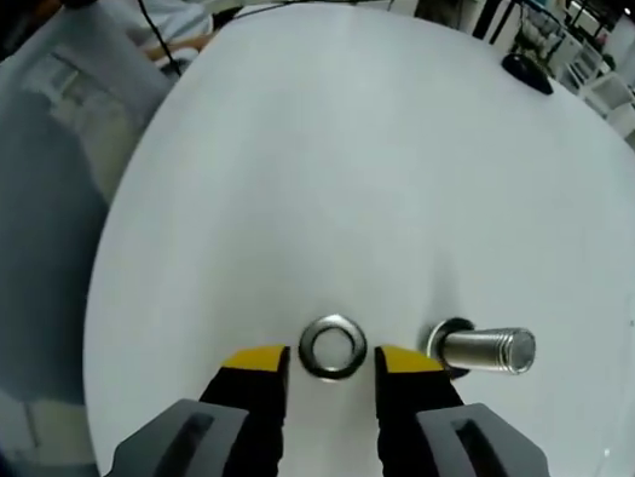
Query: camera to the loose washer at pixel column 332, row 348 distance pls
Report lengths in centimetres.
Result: 12.7
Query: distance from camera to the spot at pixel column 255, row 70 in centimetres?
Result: 20.3
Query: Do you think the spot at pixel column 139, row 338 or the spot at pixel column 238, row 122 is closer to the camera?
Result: spot at pixel column 139, row 338
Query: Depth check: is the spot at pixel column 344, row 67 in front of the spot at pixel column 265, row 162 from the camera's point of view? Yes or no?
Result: no
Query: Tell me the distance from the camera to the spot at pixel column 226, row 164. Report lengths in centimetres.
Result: 16.5
